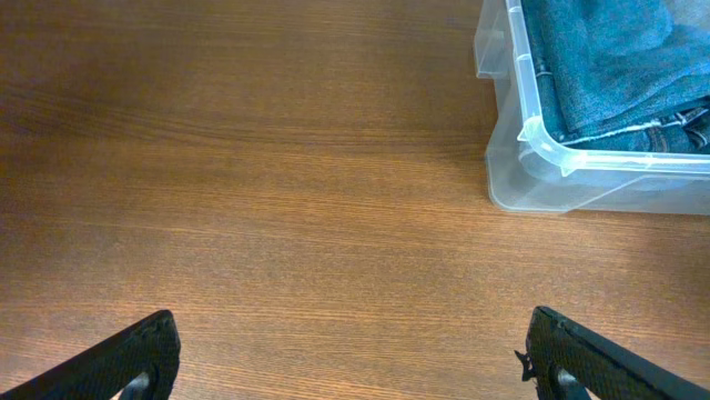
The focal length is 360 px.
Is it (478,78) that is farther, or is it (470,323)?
(478,78)

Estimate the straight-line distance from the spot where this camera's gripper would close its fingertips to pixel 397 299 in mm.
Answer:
243

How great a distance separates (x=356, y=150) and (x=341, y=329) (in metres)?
0.183

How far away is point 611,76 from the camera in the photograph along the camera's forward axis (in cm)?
26.7

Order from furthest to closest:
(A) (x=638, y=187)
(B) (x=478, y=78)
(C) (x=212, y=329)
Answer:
(B) (x=478, y=78) > (C) (x=212, y=329) > (A) (x=638, y=187)

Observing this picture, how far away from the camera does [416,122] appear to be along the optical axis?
15.93 inches

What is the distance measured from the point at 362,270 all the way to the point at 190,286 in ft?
0.528

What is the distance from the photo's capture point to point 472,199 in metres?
0.368

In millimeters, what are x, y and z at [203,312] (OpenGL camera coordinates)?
(-138, -101, -324)

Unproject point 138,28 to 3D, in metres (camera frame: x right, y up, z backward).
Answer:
(-0.285, 0.225, -0.465)

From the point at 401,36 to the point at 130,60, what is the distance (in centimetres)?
34.0

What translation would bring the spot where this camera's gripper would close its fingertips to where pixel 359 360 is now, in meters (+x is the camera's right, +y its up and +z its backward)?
(0.004, -0.103, -0.214)

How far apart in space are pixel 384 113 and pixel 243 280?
0.764 feet

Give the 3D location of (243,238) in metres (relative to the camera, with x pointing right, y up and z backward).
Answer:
(-0.110, -0.036, -0.352)

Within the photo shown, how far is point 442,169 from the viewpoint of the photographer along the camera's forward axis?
0.382m

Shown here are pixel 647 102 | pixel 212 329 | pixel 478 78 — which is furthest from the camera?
pixel 478 78

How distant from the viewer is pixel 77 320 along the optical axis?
32.2 centimetres

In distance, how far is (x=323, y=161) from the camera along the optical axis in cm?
38.5

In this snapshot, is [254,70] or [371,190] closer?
[371,190]

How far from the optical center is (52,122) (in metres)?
0.407

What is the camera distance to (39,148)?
39.3cm

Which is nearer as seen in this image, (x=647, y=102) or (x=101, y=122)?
(x=647, y=102)

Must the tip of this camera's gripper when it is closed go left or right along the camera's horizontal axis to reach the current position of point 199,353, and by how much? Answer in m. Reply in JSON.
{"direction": "left", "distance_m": 0.136}

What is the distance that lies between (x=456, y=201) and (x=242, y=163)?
0.748ft

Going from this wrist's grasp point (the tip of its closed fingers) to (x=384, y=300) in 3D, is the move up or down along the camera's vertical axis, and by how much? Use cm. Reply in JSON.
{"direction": "down", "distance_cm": 5.7}

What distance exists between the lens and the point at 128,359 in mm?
75

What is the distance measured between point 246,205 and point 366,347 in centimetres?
18.0
